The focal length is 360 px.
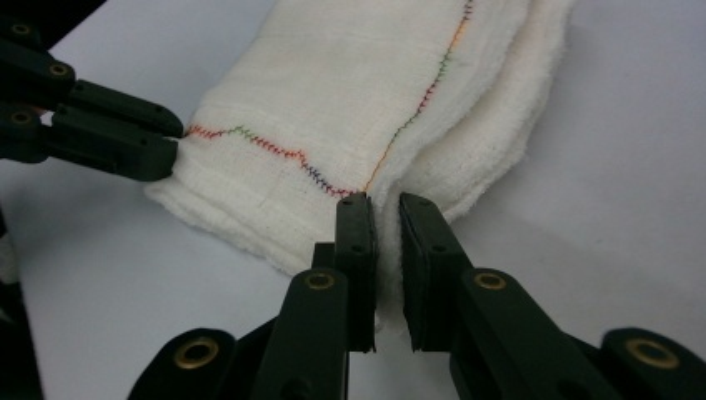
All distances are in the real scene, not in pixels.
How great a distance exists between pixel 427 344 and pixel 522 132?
2.49 inches

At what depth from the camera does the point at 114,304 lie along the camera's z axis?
155 mm

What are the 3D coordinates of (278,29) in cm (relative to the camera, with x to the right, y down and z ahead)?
(-3.4, -8.1, 16.9)

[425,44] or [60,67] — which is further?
[60,67]

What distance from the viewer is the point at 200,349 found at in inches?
2.18

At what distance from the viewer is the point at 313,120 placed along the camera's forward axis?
13.0cm

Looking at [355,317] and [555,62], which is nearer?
[355,317]

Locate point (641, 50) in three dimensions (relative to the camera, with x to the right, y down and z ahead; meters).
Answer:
(0.100, -0.052, 0.124)

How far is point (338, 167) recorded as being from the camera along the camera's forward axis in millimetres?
113

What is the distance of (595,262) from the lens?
0.332 feet

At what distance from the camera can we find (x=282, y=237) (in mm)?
116

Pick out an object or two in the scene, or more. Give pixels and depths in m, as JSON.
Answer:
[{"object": "cloth", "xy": [348, 90], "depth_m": 0.131}]

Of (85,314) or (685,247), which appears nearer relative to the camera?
(685,247)

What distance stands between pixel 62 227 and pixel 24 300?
0.126 feet

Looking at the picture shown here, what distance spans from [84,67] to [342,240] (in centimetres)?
28.9

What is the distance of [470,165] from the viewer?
0.096 metres

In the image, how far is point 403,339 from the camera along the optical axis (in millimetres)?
98

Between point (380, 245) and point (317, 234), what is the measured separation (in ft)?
0.074
